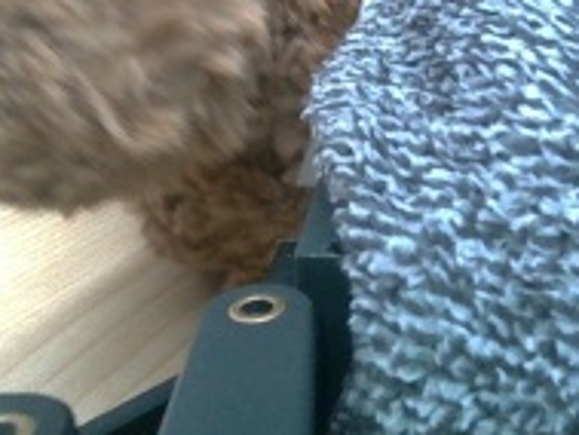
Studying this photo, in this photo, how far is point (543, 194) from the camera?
71 mm

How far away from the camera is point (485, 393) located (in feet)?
0.227

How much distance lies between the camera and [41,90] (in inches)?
5.62

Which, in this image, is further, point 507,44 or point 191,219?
point 191,219

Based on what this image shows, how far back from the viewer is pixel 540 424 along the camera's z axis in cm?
6.8

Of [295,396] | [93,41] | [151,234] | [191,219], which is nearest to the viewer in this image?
[295,396]

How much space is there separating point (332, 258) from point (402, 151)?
0.016m

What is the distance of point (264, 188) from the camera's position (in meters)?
0.193

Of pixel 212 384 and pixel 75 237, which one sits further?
pixel 75 237

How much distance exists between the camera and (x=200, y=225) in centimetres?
20.8

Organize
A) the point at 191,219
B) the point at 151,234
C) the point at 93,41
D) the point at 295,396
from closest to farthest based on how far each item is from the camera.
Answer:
the point at 295,396 → the point at 93,41 → the point at 191,219 → the point at 151,234

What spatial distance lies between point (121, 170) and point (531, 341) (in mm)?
106

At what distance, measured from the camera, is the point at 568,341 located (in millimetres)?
68

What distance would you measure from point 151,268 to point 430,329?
184 mm

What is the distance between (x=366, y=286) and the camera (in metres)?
0.075

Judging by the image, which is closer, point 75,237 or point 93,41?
point 93,41

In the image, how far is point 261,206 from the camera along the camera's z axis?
0.197 m

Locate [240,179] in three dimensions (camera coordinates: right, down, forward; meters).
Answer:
(-0.013, -0.011, 0.191)

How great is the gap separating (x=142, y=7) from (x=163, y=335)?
11.9 cm

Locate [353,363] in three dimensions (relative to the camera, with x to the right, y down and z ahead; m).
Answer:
(0.008, 0.017, 0.077)

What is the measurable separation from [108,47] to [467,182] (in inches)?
3.70

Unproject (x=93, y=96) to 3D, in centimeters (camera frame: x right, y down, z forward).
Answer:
(-3.8, -2.4, 14.4)
